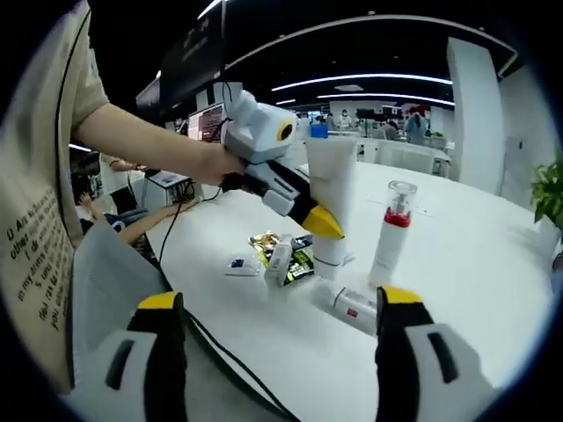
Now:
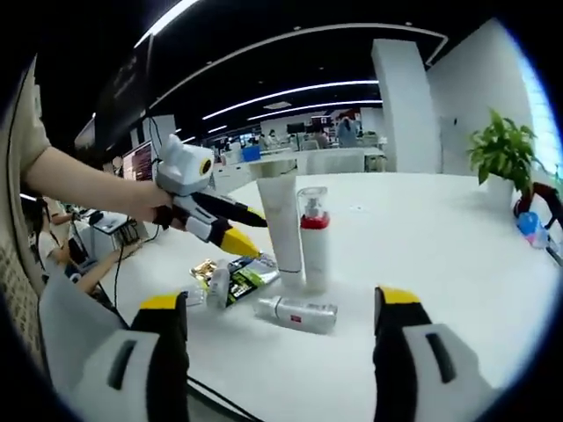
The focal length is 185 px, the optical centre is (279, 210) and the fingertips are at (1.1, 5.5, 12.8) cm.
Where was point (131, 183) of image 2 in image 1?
[196, 143]
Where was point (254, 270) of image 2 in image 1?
[318, 252]
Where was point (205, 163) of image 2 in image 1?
[284, 128]
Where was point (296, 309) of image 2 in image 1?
[355, 303]
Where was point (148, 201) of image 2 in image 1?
[214, 166]
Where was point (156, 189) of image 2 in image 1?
[224, 152]
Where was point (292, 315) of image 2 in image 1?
[350, 309]
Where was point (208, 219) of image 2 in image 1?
[290, 193]
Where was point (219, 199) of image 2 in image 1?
[291, 171]
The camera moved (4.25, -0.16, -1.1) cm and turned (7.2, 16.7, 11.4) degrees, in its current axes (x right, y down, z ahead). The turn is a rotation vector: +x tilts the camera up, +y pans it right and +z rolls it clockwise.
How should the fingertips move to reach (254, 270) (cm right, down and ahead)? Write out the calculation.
Same point in image 1: (318, 252)
Lens distortion: too large to triangulate
Depth ≈ 35.5 cm
Right of the camera ≈ -5.0 cm
Down from the camera ≈ 12.0 cm
Offset = (right, down, depth) - fingertips = (-5.0, 12.0, 35.5) - (1.1, 5.5, 12.8) = (-6.1, 6.5, 22.7) cm
Is that point where the fingertips would close? no
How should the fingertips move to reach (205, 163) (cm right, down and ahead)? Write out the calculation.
Same point in image 1: (284, 128)
Lens distortion: too large to triangulate
Depth ≈ 24.1 cm
Right of the camera ≈ -10.5 cm
Down from the camera ≈ -6.6 cm
Offset = (right, down, depth) - fingertips = (-10.5, -6.6, 24.1) - (1.1, 5.5, 12.8) = (-11.6, -12.1, 11.3) cm
Is that point where the fingertips would close? no
